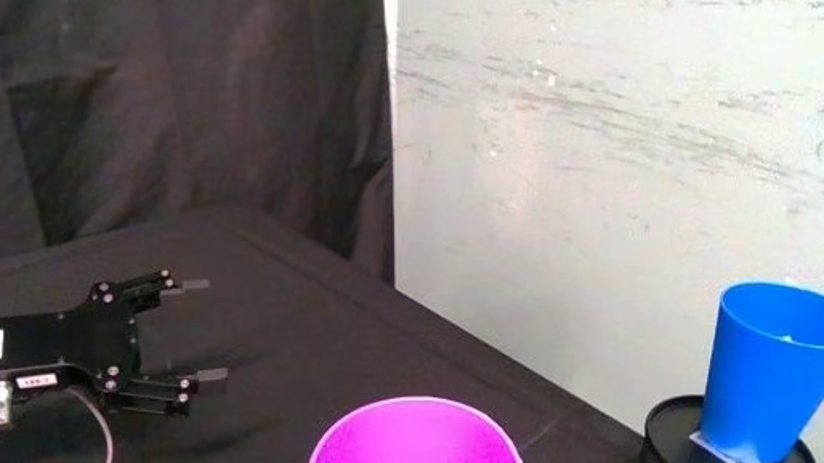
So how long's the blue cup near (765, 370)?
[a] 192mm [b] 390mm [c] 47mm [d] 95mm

d

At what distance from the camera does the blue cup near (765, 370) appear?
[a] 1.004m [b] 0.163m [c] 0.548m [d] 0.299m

d

